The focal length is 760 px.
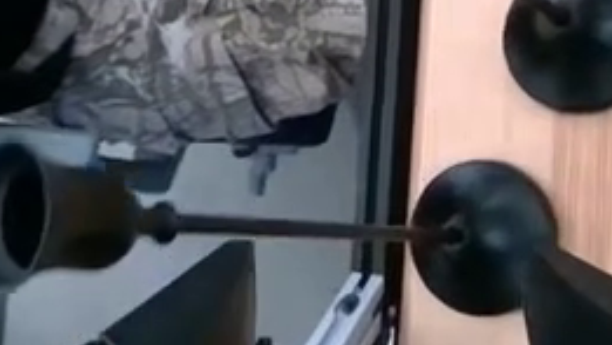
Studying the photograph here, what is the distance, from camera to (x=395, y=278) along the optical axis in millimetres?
372

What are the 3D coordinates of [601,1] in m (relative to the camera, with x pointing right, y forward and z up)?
(0.121, 0.304, 0.070)

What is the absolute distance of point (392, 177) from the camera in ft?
1.21

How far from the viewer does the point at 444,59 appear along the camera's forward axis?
360 mm

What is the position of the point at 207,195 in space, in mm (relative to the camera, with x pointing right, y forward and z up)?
(-194, 1524, -46)

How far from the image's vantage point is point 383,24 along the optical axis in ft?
1.23

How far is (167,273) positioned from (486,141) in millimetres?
1317

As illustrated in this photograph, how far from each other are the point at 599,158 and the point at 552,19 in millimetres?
62

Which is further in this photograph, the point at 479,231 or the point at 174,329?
the point at 479,231

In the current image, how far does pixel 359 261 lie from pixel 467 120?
0.290 feet

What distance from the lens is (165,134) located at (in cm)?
75.0

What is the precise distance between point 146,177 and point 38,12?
281 mm

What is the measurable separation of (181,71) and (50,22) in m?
0.13

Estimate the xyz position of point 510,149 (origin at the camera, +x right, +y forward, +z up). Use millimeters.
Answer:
(91, 335, 11)

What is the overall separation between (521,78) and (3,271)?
0.23m

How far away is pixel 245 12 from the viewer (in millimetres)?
631

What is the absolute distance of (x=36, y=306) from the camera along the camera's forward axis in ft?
6.17

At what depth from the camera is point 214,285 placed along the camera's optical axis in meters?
0.09

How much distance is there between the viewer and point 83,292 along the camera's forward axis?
177.1 cm
